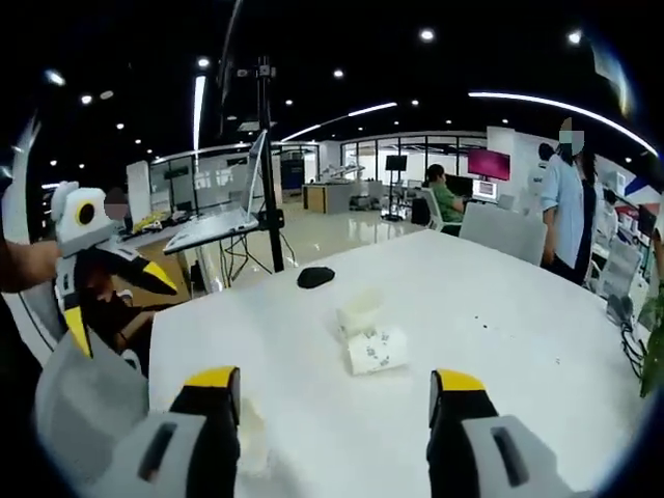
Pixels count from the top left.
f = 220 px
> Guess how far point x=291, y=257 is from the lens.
about 8.7 ft
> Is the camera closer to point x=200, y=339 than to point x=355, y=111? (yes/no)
yes
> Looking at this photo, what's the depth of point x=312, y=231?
about 12.1 ft
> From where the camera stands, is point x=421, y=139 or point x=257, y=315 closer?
point x=257, y=315
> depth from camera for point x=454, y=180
about 11.6 ft
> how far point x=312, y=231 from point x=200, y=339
about 11.2 ft
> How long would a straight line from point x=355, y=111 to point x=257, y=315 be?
about 15.5 ft
